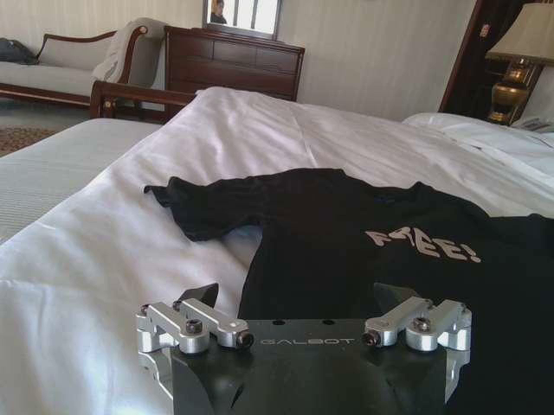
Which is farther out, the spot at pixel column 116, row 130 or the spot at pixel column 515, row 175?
the spot at pixel column 116, row 130

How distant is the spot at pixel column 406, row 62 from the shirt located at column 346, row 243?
approx. 355.2cm

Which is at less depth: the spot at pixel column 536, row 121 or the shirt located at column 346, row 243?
the shirt located at column 346, row 243

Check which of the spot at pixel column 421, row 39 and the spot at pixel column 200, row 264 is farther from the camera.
the spot at pixel column 421, row 39

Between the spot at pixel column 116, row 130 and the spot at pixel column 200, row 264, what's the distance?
approx. 123.1cm

